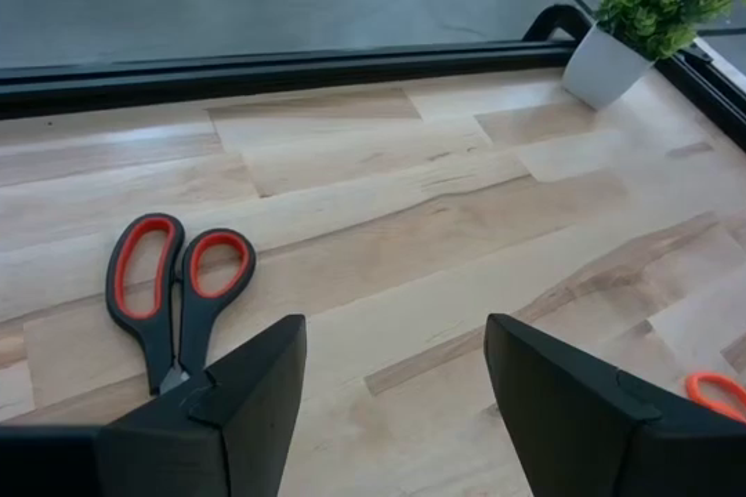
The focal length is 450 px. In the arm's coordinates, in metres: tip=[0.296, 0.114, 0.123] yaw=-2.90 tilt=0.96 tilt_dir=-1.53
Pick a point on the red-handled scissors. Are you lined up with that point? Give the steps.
Red-handled scissors: at (198, 319)
Spot straight below the gripper: (303, 439)
Error right in the image ≈ -0.061 m
Error up in the image ≈ 0.054 m
Image right, in the arm's axes = (cos(yaw), sin(yaw)) = (cos(-2.90), sin(-2.90)) = (-0.971, -0.239)
Image up, in the arm's axes = (-sin(yaw), cos(yaw)) = (0.239, -0.971)
Move = error right × image right + error up × image up = -0.061 × (-0.971, -0.239) + 0.054 × (0.239, -0.971) = (0.072, -0.038) m
New position = tip + move = (0.296, 0.114) + (0.072, -0.038) = (0.368, 0.076) m
Distance to move = √(0.072² + (-0.038)²) = 0.081 m
Lined up (within 0.02 m)? 0.081 ≥ 0.02, so no
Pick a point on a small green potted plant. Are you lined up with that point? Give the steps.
Small green potted plant: at (632, 35)
Spot straight below the gripper: (303, 439)
Error right in the image ≈ 0.271 m
Error up in the image ≈ 0.352 m
Image right, in the arm's axes = (cos(yaw), sin(yaw)) = (cos(-2.90), sin(-2.90)) = (-0.971, -0.239)
Image up, in the arm's axes = (-sin(yaw), cos(yaw)) = (0.239, -0.971)
Move = error right × image right + error up × image up = 0.271 × (-0.971, -0.239) + 0.352 × (0.239, -0.971) = (-0.179, -0.407) m
New position = tip + move = (0.296, 0.114) + (-0.179, -0.407) = (0.117, -0.293) m
Distance to move = √((-0.179)² + (-0.407)²) = 0.445 m
Lined up (within 0.02 m)? 0.445 ≥ 0.02, so no
